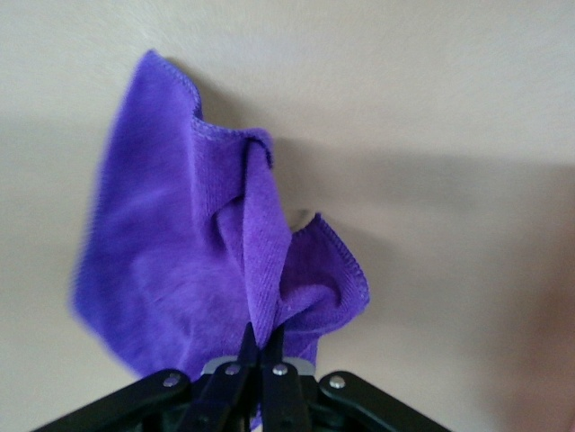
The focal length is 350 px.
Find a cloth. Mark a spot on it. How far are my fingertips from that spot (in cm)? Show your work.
Where the fingertips would meet: pixel (266, 344), depth ~ 16.4 cm
Cloth: pixel (192, 256), depth ~ 20.7 cm
Forward = object depth - fingertip depth = 20.7 - 16.4 = 4.3 cm
Right of the fingertips ~ -4.7 cm
Down from the fingertips ~ -3.7 cm
Total distance = sqrt(forward**2 + right**2 + down**2) = sqrt(4.3**2 + (-4.7)**2 + (-3.7)**2) = 7.4 cm
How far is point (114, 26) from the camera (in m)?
0.195
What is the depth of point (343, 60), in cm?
19.6
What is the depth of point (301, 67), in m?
0.198
